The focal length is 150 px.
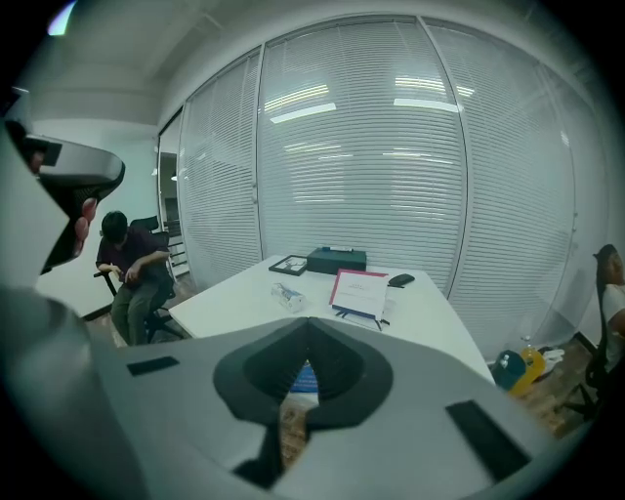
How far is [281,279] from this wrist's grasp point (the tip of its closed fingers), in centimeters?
45.5

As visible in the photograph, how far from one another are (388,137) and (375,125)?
3.05 inches

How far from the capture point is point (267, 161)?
73.0cm

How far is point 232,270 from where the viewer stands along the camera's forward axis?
3.382 ft

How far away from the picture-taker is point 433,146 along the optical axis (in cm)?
43.7

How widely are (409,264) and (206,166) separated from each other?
147.3 cm

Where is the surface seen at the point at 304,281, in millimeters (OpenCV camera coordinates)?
(-28, 129, 527)

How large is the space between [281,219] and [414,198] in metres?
0.644

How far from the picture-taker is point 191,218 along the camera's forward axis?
1.118m

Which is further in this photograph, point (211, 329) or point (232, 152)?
point (232, 152)

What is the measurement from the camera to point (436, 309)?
323mm

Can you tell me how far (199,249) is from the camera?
1.163m

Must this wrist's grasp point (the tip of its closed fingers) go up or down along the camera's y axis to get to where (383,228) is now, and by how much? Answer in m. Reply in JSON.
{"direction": "up", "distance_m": 0.134}

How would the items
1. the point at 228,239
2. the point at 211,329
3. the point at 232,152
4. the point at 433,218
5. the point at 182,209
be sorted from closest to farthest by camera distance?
1. the point at 211,329
2. the point at 433,218
3. the point at 232,152
4. the point at 228,239
5. the point at 182,209

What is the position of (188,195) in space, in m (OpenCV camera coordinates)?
(-1.120, -0.462, 1.074)

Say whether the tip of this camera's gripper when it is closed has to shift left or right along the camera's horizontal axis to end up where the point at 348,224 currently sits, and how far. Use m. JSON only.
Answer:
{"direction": "right", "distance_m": 0.173}

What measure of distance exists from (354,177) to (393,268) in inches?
17.44

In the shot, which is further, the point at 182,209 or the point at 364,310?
the point at 182,209

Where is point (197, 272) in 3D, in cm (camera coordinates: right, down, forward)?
(-117.5, 27.4, 128.6)

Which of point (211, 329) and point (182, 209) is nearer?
point (211, 329)

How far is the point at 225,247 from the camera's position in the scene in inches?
39.57

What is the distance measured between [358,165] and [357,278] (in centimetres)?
50.5

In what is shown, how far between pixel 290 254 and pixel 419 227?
0.648 m

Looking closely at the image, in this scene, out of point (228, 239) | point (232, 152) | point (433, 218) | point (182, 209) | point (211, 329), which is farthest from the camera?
point (182, 209)

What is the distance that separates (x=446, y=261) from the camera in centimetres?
52.1

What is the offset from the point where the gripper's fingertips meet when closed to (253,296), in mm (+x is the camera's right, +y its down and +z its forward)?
(-175, 103, 321)

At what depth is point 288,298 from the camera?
1.150 feet
